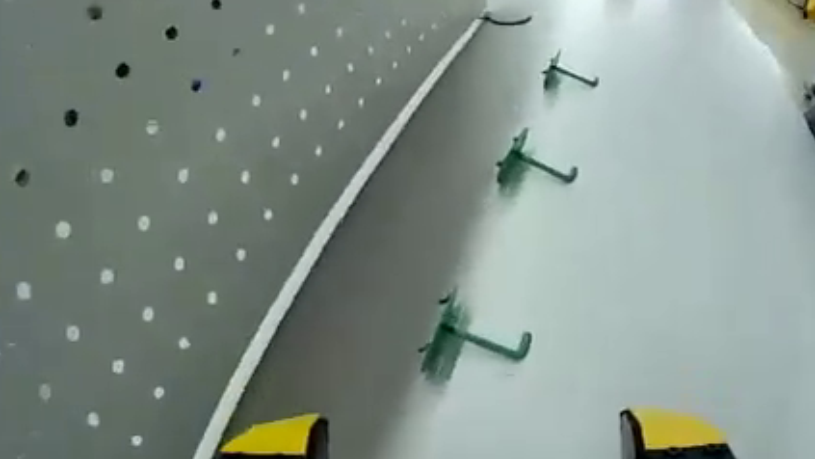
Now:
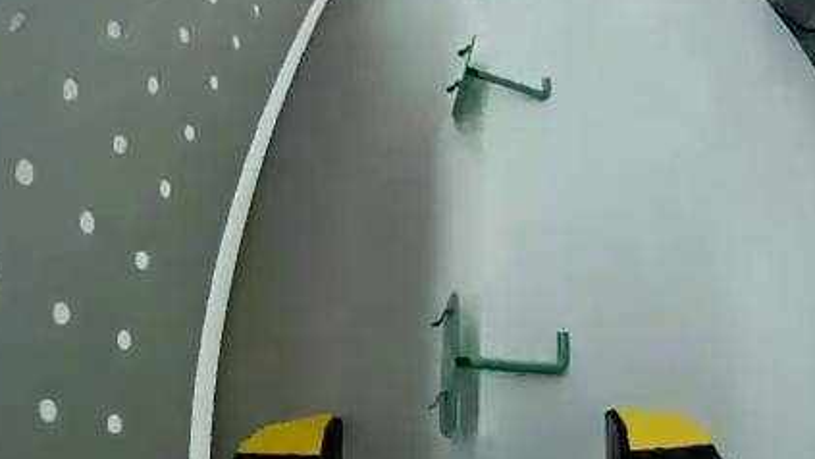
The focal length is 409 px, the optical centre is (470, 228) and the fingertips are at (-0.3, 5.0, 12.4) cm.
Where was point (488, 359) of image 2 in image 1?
[471, 334]
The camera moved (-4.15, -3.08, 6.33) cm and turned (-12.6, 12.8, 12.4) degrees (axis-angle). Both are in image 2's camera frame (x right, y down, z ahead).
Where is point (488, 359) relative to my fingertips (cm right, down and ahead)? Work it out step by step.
Match in image 1: (471, 334)
Lens distortion: small
Without the rotation = (471, 334) rotated by (12.6, -12.8, -12.4) degrees = (393, 250)
Parallax in y = 250 - 359 = -109 px
Pixels from centre = 250 - 228 = 22 px
Depth = (focal length * move down - pixels from centre * move ahead) / parallax = (409 * (-3.08) - 22 * 6.33) / (-109) = (-1259.72 - 139.26) / (-109) = -1398.98 / (-109) = 12.8 cm
Right of the camera ≈ 0.6 cm
Down from the camera ≈ 4.3 cm
From the fingertips = (right, down, depth) - fingertips = (0.6, 4.3, 12.8) - (-0.3, 5.0, 12.4) = (0.9, -0.7, 0.4) cm
Between the fingers? yes
